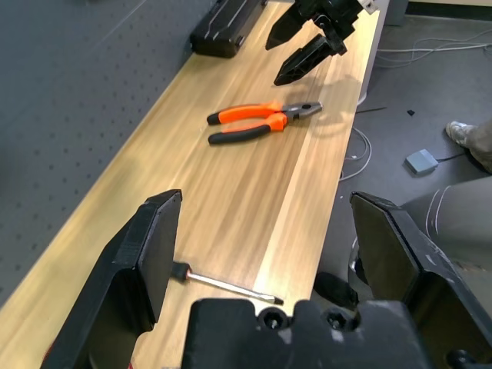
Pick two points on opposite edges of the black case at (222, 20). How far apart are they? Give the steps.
True size ≈ 8.4 cm
Endpoints: (208, 12), (247, 35)
Size in pixels = sqrt((247 - 208)^2 + (35 - 12)^2) = 45 px
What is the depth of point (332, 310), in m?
0.060
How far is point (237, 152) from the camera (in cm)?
39.0
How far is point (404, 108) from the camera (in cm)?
121.6
